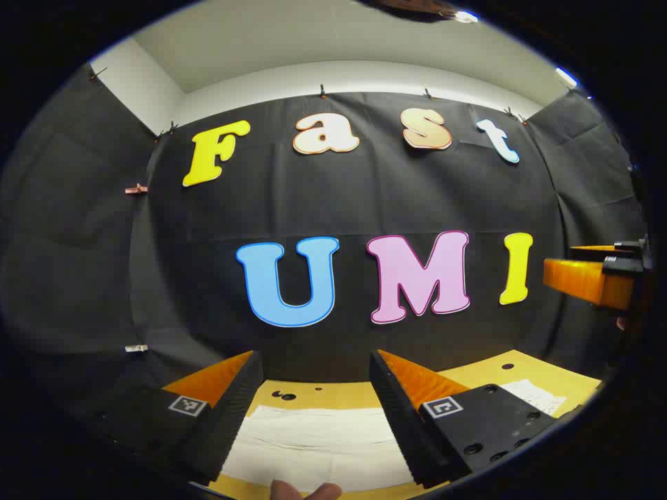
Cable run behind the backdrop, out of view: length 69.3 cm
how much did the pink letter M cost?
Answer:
Can't tell the M's price from a photo.
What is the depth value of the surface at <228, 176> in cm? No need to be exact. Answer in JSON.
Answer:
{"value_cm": 66}
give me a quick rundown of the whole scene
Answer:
A fisheye wrist view shows a gripper with two black and orange fingers over a yellowish tabletop with white sheets on it. Behind it, black cloth is hung up with colorful cutout letters reading "Fast UMI". A couple of fingertips poke in at the bottom edge, and another orange and black gripper-like part is at the right.
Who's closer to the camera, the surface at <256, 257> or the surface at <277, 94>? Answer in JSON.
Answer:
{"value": "surface at <256, 257>"}
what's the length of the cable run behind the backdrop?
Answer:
The cable run is 69.3 cm long.
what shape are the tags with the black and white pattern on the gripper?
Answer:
square
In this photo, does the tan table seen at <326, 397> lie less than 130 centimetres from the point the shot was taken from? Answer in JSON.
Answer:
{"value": true}
